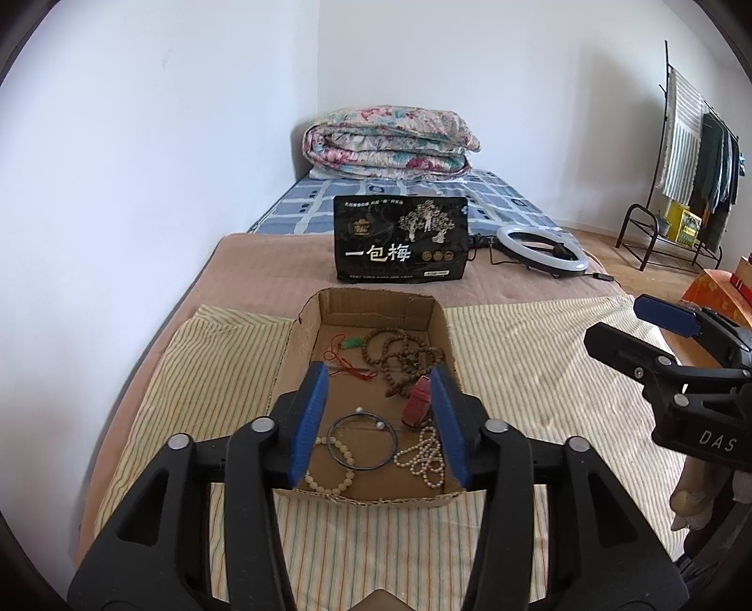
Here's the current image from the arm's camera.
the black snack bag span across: 154 millimeters.
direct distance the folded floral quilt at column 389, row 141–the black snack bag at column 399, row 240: 796 millimeters.
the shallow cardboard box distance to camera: 386 millimeters.
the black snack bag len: 239 millimeters.
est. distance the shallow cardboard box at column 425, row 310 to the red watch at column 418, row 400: 152 millimeters.
